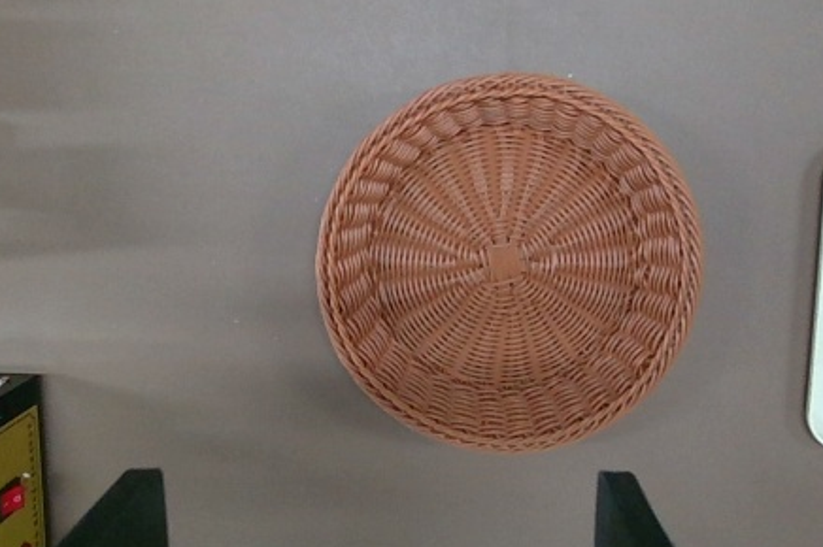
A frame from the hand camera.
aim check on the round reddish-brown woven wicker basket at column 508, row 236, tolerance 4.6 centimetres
No.
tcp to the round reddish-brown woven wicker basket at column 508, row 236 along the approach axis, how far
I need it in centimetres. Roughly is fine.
43
